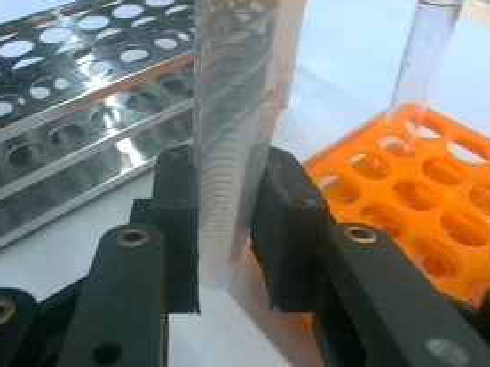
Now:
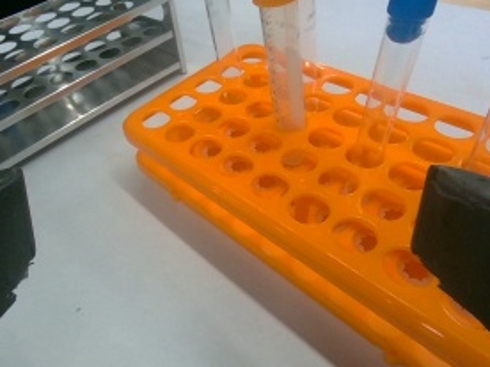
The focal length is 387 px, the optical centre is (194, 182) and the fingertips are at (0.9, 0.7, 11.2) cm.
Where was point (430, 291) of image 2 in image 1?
out of view
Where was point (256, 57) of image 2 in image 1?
[431, 128]
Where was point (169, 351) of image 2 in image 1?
out of view
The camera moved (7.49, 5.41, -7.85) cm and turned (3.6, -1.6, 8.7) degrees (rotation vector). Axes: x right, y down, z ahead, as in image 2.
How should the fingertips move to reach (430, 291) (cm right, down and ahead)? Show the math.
In image 1: out of view, so can't triangulate
Depth: about 13.7 cm
Right of the camera = (x - centre x) * depth / focal length = (430 - 194) * 13.7 / 387 = 8.4 cm
Down from the camera = (y - centre y) * depth / focal length = (291 - 182) * 13.7 / 387 = 3.9 cm
Offset = (right, down, depth) - fingertips = (8.4, 3.9, 13.7) - (0.9, 0.7, 11.2) = (7.5, 3.2, 2.5) cm
Between the fingers? no
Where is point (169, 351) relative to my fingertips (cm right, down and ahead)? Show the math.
In image 1: out of view, so can't triangulate
Depth: about 18.4 cm
Right of the camera = (x - centre x) * depth / focal length = (169 - 194) * 18.4 / 387 = -1.2 cm
Down from the camera = (y - centre y) * depth / focal length = (351 - 182) * 18.4 / 387 = 8.0 cm
Offset = (right, down, depth) - fingertips = (-1.2, 8.0, 18.4) - (0.9, 0.7, 11.2) = (-2.1, 7.3, 7.2) cm
Between the fingers? no
